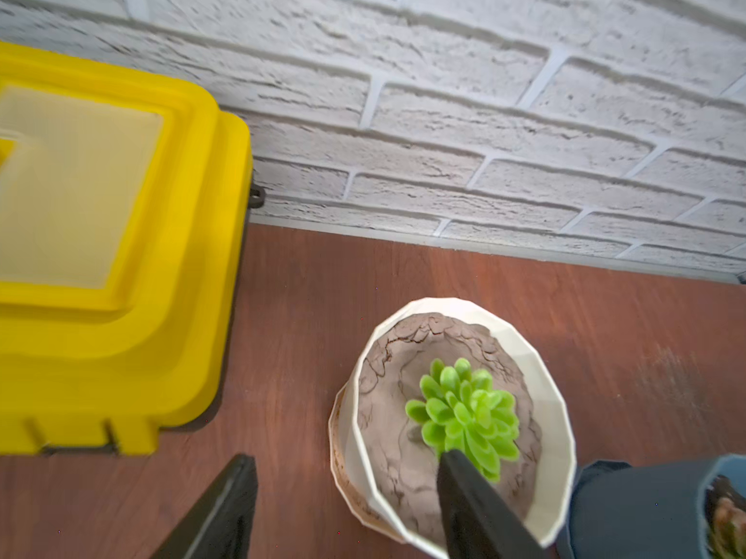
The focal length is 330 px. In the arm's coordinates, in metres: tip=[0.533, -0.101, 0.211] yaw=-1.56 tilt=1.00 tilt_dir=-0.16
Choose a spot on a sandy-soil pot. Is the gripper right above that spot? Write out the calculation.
Sandy-soil pot: pixel (559, 445)
Going straight down, the gripper lands at: (287, 470)
Error right in the image ~ 0.161 m
Error up in the image ~ 0.011 m
Image right, in the arm's axes = (cos(yaw), sin(yaw)) = (cos(-1.56), sin(-1.56)) = (0.011, -1.000)
Image up, in the arm's axes = (-sin(yaw), cos(yaw)) = (1.000, 0.011)
Move = error right * image right + error up * image up = 0.161 * (0.011, -1.000) + 0.011 * (1.000, 0.011) = (0.013, -0.161) m
Goal = tip + move = (0.533, -0.101) + (0.013, -0.161) = (0.546, -0.262) m
Distance to move = sqrt(0.013**2 + (-0.161)**2) = 0.162 m
Lined up (within 0.02 m)? 0.162 >= 0.02, so no
